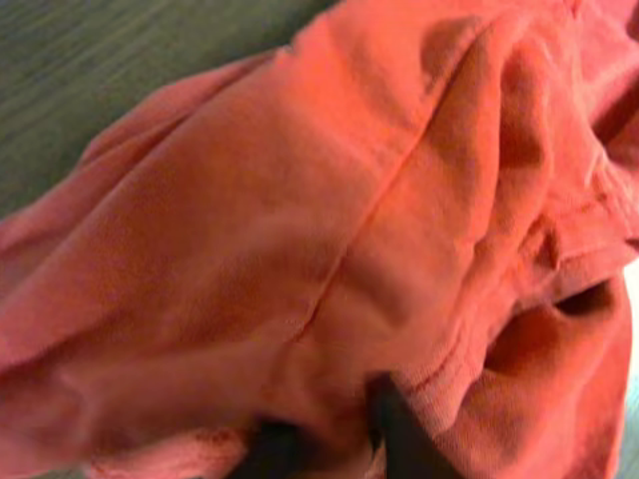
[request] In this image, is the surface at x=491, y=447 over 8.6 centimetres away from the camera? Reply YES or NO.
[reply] YES
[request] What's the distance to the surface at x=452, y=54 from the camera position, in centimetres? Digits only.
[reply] 14.5
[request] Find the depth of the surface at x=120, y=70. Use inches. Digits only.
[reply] 7.0
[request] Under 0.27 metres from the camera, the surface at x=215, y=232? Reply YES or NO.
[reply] YES
